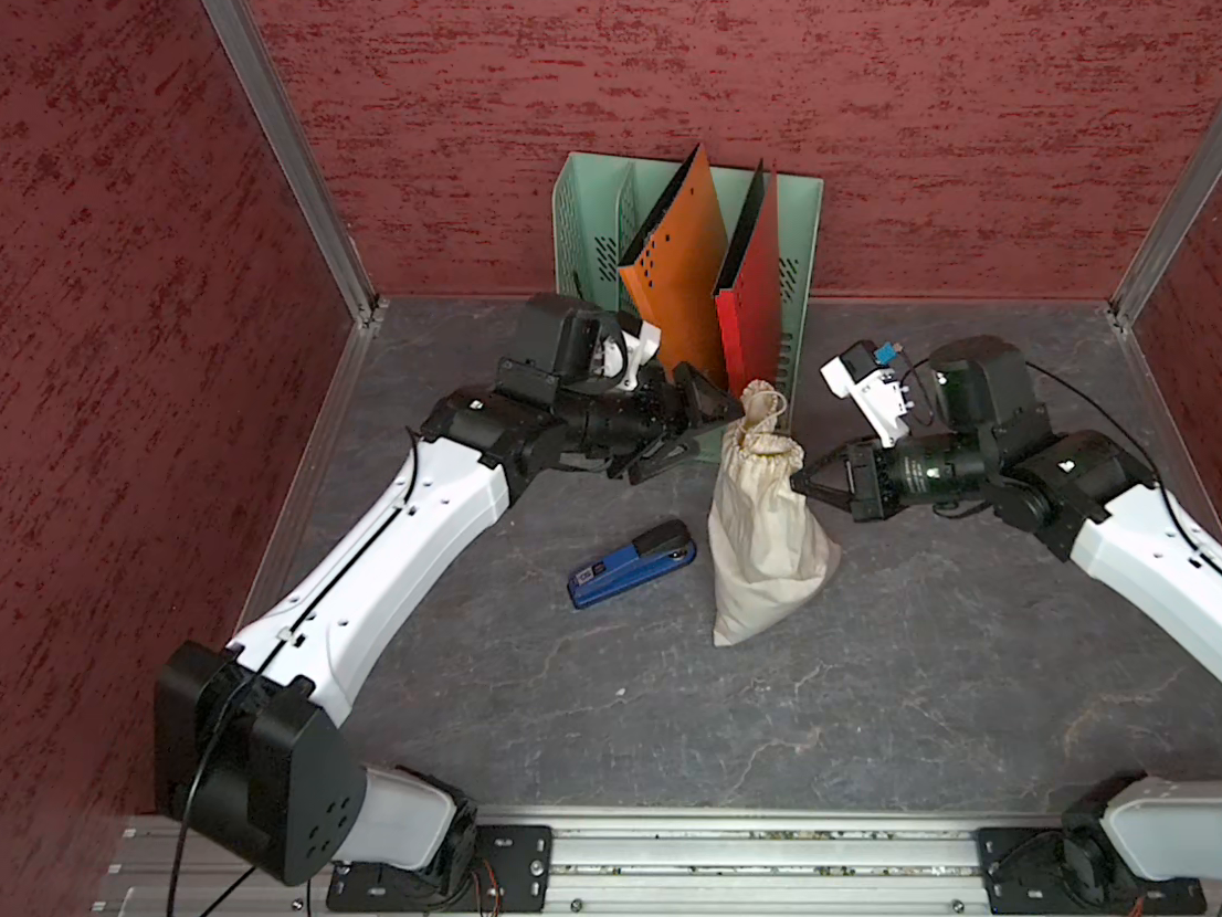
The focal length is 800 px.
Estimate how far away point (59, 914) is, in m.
0.694
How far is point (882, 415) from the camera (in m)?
0.674
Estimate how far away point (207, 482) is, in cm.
89.2
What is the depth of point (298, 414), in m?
1.094
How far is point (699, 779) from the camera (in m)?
0.808
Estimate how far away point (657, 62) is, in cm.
95.9
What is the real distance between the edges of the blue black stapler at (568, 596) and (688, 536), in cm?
15.4
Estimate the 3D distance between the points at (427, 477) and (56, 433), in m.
0.414
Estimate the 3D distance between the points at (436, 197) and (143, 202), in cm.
38.3
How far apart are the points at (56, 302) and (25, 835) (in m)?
0.443
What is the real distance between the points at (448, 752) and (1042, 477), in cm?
65.4
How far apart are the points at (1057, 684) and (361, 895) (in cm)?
73.0
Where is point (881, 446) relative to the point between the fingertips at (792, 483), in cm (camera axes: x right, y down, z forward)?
6.5, -4.0, -7.3
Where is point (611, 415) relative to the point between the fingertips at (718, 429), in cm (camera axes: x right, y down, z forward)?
-9.0, -1.8, -9.9
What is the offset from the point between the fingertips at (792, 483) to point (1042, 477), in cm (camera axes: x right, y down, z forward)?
14.9, -2.9, -18.9
